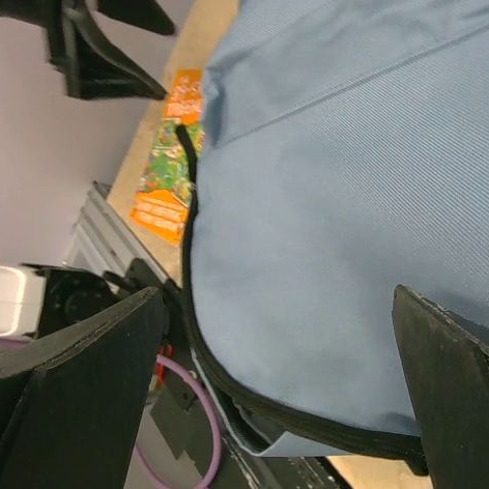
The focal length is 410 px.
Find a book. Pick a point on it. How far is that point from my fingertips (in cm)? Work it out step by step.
Where the fingertips would meet: pixel (275, 295), depth ≈ 14.9 cm
Book: pixel (162, 201), depth ≈ 47.3 cm
Ahead = object depth − fingertip depth = 47.3 − 14.9 = 32.4 cm
Right of the fingertips ≈ -13.5 cm
Down from the fingertips ≈ -7.1 cm
Total distance = √(ahead² + right² + down²) = √(32.4² + (-13.5)² + (-7.1)²) = 35.8 cm
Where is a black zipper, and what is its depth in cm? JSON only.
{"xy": [397, 447], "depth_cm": 16.3}
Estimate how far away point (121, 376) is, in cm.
11.0
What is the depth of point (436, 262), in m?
0.18
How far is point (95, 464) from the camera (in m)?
0.10
